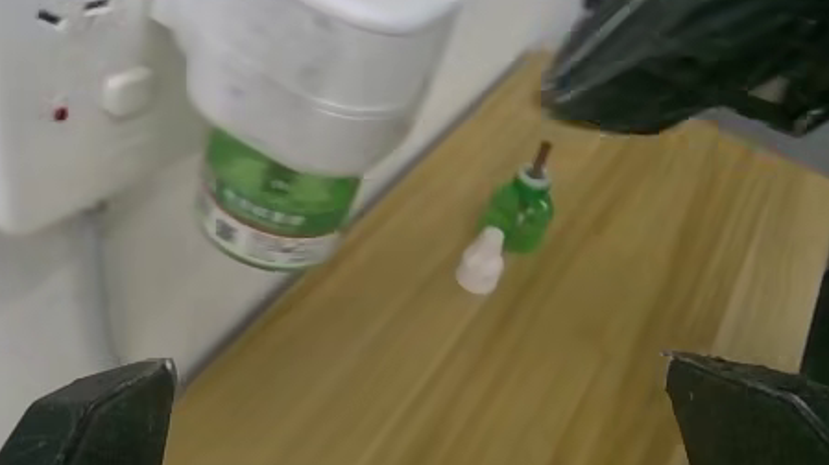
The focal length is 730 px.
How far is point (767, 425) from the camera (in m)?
0.080
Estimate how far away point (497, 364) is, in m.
0.422
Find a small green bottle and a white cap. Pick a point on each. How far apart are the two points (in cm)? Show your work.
Small green bottle: at (521, 205), depth ≈ 44.8 cm
White cap: at (479, 259), depth ≈ 43.5 cm
Gap across the image ≈ 4.4 cm
Depth gap = 44.8 − 43.5 = 1.3 cm
Total distance = √(gap across the image² + depth gap²) = √(4.4² + 1.3²) = 4.6 cm
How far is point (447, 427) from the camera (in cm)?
39.2
